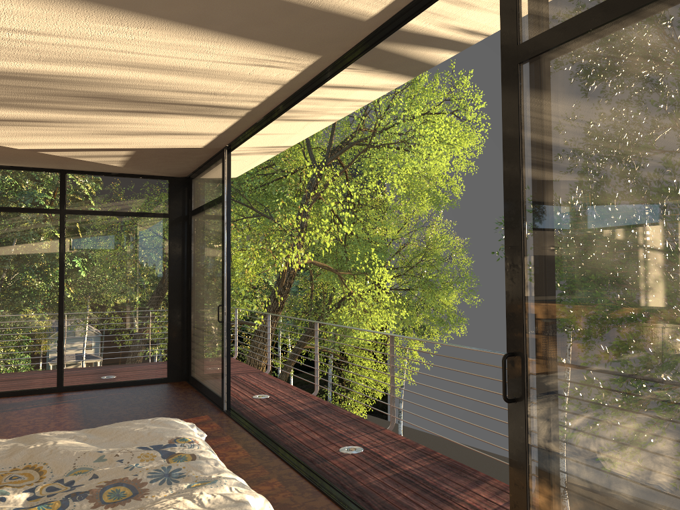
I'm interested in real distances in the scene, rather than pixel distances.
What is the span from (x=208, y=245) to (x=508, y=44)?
4.79 metres

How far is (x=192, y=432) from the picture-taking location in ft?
8.97

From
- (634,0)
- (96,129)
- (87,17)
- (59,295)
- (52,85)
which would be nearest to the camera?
(634,0)

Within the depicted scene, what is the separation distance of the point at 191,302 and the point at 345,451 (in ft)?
11.4

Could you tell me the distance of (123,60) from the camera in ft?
9.59

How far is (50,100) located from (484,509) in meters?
3.28

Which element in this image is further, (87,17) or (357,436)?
(357,436)

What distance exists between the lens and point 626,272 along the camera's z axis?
159 cm

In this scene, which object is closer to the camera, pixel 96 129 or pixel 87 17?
pixel 87 17

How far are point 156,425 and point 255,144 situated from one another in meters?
3.56

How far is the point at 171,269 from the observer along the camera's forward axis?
289 inches

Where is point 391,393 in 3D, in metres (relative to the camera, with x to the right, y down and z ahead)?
(0.43, 1.15, 4.91)

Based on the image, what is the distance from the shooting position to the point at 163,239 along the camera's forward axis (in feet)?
24.1

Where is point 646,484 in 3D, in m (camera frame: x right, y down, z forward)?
(0.81, 0.61, 1.53)

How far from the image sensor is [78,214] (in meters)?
6.96

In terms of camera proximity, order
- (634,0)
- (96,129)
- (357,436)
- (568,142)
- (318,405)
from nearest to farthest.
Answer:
(634,0)
(568,142)
(96,129)
(357,436)
(318,405)

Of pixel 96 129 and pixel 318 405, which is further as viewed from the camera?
pixel 318 405

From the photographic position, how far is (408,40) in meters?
3.19

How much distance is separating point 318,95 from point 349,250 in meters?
11.0

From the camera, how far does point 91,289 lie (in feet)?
22.9

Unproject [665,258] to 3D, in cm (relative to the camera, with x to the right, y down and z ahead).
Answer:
(84, 1, 148)

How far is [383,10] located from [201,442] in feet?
6.79

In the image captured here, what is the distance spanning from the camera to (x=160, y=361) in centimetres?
727
